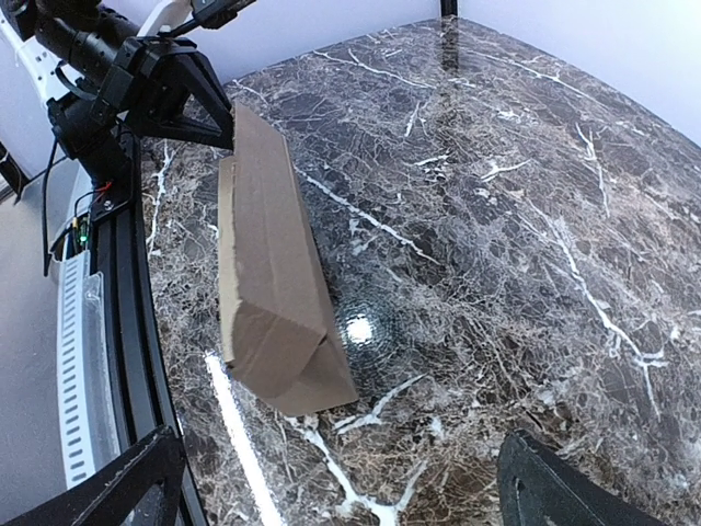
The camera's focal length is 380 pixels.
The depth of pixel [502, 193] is 13.3 in.
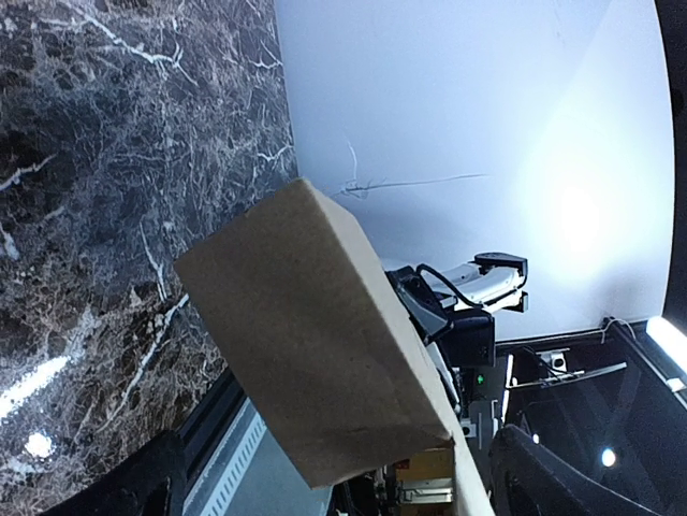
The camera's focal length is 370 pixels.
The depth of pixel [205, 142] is 15.0 in.
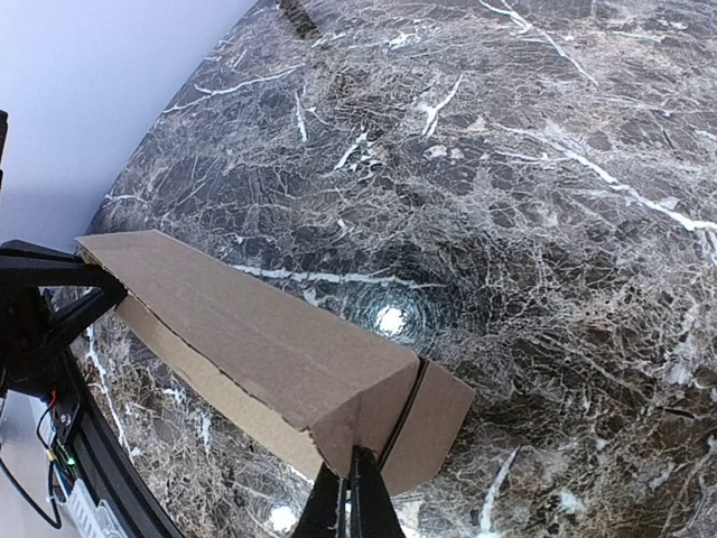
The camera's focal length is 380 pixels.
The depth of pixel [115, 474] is 10.6 in.
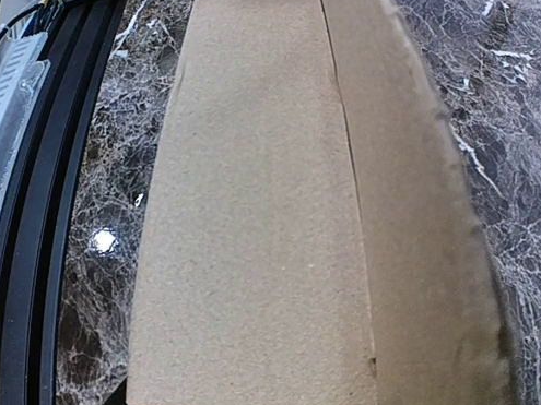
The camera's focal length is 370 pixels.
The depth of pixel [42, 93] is 9.9 in.
